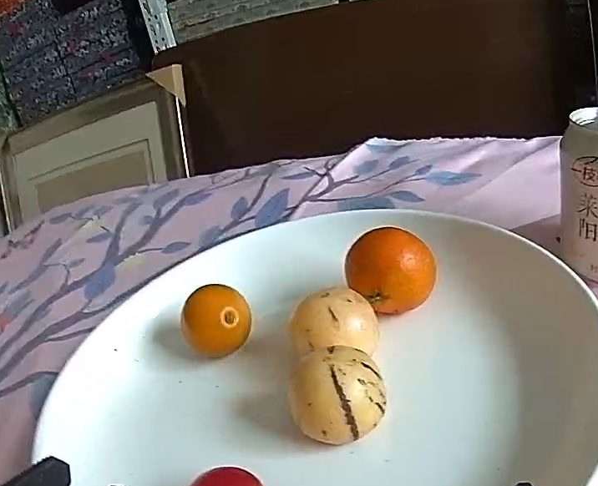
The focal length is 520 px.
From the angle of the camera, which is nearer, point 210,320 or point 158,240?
point 210,320

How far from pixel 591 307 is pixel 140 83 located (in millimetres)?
1140

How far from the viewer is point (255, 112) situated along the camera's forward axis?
3.679 ft

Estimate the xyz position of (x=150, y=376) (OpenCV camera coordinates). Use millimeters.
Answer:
(-81, 69, 263)

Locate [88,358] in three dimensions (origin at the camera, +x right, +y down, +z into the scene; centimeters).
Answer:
(-11.2, 5.7, 25.3)

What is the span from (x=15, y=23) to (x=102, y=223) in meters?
1.195

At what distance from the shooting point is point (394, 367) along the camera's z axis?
0.756 feet

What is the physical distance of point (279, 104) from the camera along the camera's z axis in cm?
109.9

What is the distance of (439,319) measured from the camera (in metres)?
0.250

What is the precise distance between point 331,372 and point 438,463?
0.054 m

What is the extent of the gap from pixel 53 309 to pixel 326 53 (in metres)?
0.821

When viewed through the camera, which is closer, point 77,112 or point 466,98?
point 466,98

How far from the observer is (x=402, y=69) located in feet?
3.234

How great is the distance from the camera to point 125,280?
40.0cm

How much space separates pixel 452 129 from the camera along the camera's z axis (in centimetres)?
99.6

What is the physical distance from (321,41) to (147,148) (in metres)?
0.463

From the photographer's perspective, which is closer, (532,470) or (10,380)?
(532,470)

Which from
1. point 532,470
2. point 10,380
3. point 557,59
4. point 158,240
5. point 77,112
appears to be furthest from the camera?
point 77,112

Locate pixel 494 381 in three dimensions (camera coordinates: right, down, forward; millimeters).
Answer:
(84, 57, 205)

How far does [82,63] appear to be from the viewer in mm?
1292

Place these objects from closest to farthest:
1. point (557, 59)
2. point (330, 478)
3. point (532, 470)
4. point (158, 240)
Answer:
point (532, 470), point (330, 478), point (158, 240), point (557, 59)

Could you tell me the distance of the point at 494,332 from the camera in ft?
0.752

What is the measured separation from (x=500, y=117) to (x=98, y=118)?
0.920 meters
